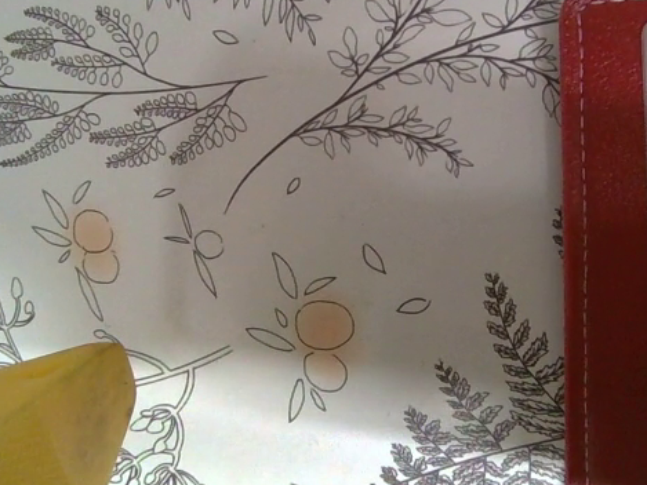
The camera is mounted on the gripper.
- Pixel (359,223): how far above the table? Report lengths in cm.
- approx. 0.0 centimetres
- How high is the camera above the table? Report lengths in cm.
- approx. 10.4 centimetres
